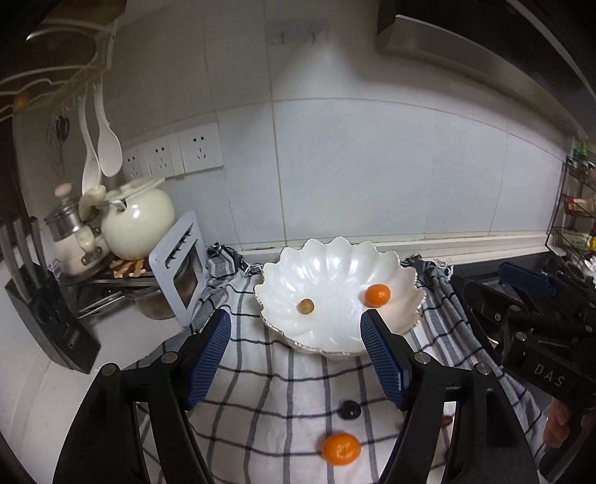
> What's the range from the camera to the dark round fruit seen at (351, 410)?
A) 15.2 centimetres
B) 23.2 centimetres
B
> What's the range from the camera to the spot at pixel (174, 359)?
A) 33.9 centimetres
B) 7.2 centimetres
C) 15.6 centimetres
B
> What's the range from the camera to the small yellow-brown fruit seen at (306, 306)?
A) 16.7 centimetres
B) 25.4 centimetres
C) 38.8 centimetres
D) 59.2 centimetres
C
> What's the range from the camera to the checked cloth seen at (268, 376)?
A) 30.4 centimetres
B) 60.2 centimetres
A
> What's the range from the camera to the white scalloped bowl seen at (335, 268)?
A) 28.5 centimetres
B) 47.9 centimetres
B
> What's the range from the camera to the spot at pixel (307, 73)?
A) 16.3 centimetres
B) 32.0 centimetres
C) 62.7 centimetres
B
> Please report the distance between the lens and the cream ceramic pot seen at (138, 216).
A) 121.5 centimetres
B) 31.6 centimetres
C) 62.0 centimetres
B
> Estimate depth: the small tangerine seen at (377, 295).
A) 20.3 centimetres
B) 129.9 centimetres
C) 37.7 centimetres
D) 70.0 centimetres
C
